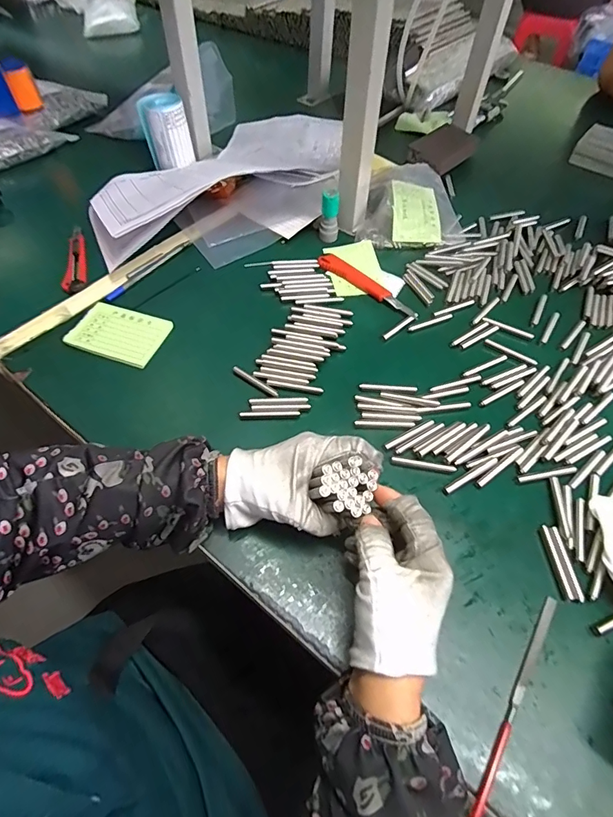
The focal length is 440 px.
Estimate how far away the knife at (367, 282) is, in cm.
53.9
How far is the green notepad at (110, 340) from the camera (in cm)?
48.5
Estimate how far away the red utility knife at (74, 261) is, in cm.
56.3
